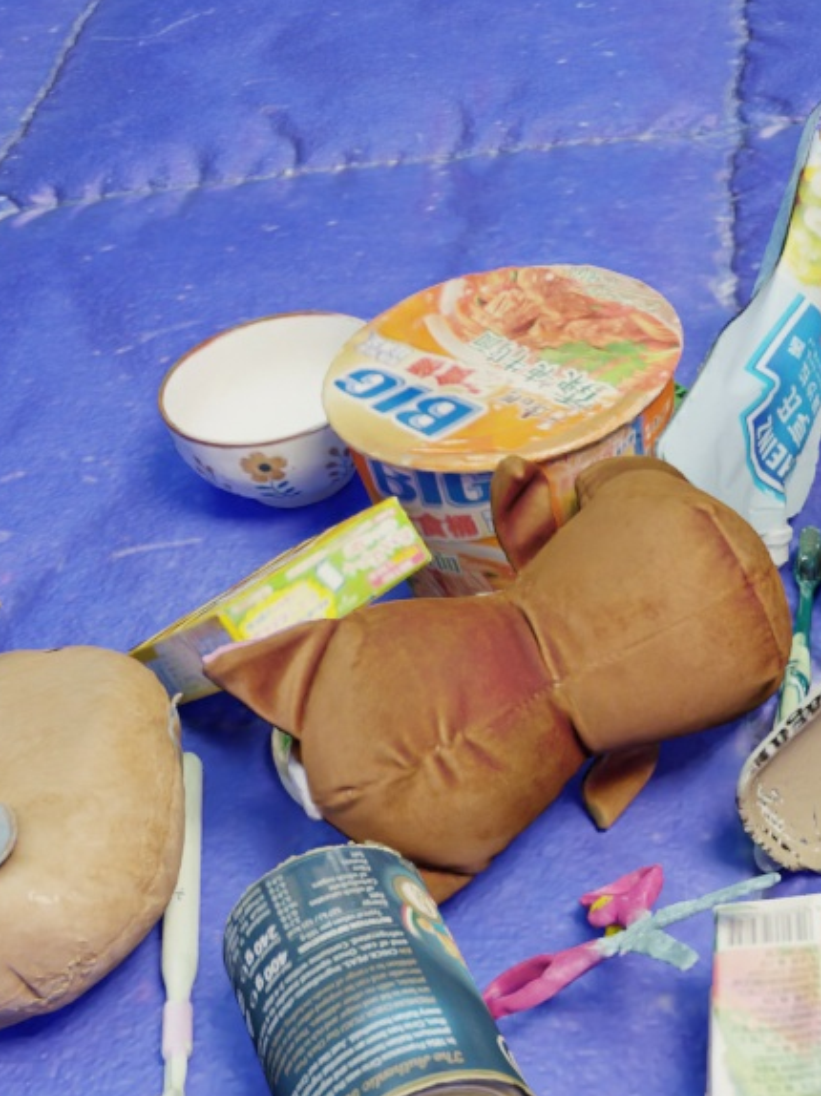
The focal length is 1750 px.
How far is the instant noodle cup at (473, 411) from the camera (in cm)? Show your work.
Endpoints: (322, 402), (676, 402)
Physical size: about 15.2 cm
Size in pixels = 676 - 322 = 354 px
Distance from the camera = focal length * physical size / size in pixels = 1750 * 15.2 / 354 = 75.1 cm
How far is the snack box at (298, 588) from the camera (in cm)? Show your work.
Endpoints: (158, 675), (415, 526)
Physical size: about 12.1 cm
Size in pixels = sqrt((415 - 158)^2 + (675 - 526)^2) = 297 px
Distance from the camera = focal length * physical size / size in pixels = 1750 * 12.1 / 297 = 71.3 cm
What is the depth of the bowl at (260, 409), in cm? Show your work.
Endpoints: (181, 458), (362, 322)
Physical size: about 11.0 cm
Size in pixels = sqrt((362 - 181)^2 + (458 - 322)^2) = 226 px
Distance from the camera = focal length * physical size / size in pixels = 1750 * 11.0 / 226 = 85.2 cm
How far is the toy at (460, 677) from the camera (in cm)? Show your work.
Endpoints: (314, 815), (750, 524)
Physical size: about 19.1 cm
Size in pixels = sqrt((750 - 314)^2 + (815 - 524)^2) = 524 px
Distance from the camera = focal length * physical size / size in pixels = 1750 * 19.1 / 524 = 63.8 cm
